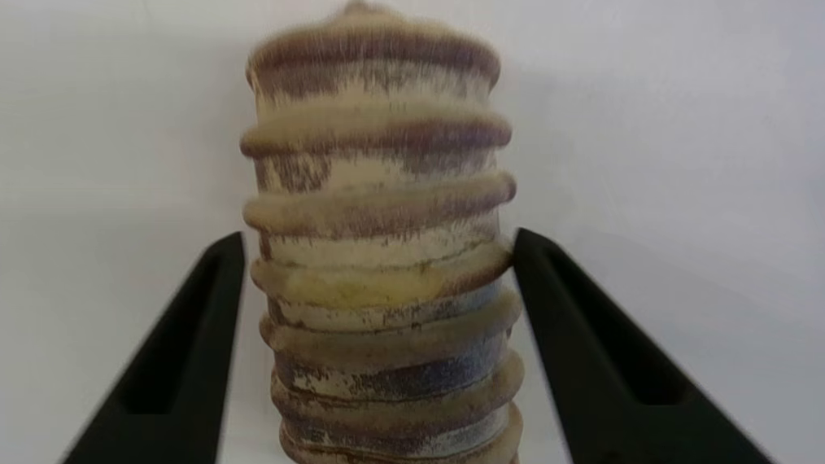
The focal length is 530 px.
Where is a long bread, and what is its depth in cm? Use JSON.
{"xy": [381, 297], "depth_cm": 10.8}
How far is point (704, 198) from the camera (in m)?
0.143
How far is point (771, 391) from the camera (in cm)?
15.9
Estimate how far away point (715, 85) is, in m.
0.134
